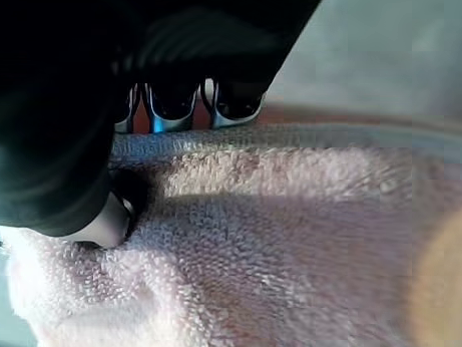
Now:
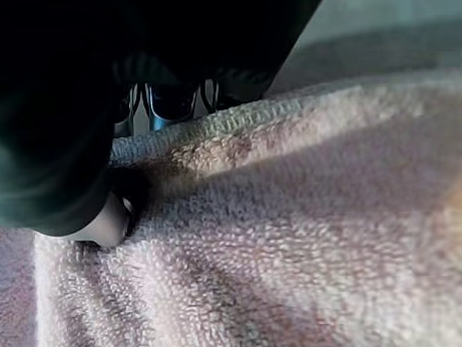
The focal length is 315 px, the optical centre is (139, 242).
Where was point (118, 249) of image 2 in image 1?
moved
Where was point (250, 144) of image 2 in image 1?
moved
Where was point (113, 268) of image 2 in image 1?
moved
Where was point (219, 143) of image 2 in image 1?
moved
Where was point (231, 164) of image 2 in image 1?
moved
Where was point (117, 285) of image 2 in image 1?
moved
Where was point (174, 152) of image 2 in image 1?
moved
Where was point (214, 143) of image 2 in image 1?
moved
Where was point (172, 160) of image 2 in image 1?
moved
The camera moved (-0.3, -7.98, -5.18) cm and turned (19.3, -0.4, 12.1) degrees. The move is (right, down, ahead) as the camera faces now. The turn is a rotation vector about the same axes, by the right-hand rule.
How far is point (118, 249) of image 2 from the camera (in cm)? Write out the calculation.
In image 1: it moved, so can't triangulate
Depth by eye ≈ 9.0 cm
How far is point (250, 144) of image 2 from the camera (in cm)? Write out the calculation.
In image 1: it moved, so can't triangulate
Depth by eye ≈ 8.6 cm
